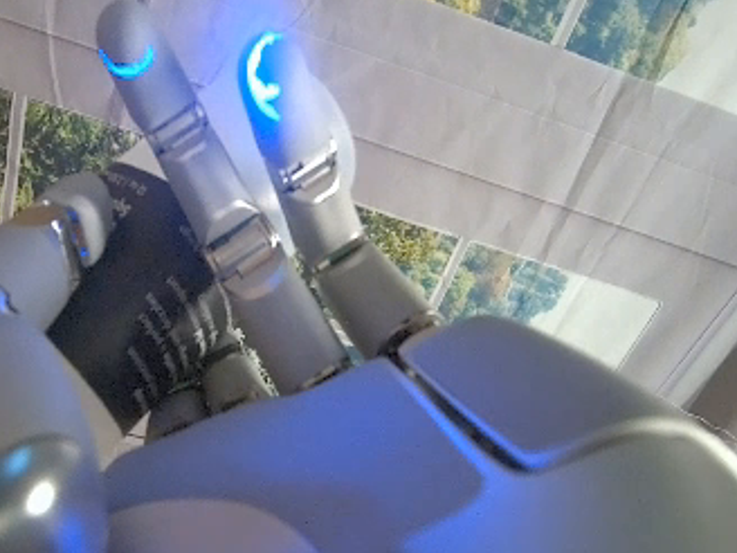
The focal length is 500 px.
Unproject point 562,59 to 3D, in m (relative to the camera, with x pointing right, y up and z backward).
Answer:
(0.140, 0.153, -0.445)

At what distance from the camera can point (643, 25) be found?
0.451 m

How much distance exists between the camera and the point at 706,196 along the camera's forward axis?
51.6 centimetres

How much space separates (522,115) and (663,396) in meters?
0.310

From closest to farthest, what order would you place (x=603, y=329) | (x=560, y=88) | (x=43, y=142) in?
(x=43, y=142)
(x=560, y=88)
(x=603, y=329)

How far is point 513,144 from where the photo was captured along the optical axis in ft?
1.506

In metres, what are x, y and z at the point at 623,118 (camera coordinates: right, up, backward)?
(0.192, 0.116, -0.474)

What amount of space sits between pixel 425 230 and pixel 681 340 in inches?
10.67

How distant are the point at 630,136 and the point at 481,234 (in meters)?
0.129

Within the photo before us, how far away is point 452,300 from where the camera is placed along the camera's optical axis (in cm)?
50.0

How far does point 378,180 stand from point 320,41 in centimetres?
11.3

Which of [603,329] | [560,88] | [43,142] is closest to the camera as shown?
[43,142]

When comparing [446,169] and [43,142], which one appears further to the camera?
[446,169]

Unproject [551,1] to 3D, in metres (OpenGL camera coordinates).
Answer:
(0.127, 0.187, -0.427)

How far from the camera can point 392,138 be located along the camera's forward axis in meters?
0.432

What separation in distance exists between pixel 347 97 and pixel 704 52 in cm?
27.0

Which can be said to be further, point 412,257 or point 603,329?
point 603,329

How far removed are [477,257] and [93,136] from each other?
345 millimetres

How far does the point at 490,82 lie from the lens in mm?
436

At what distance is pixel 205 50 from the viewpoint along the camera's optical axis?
0.372m

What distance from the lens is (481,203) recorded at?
1.546ft

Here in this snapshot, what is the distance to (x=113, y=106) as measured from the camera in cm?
36.7
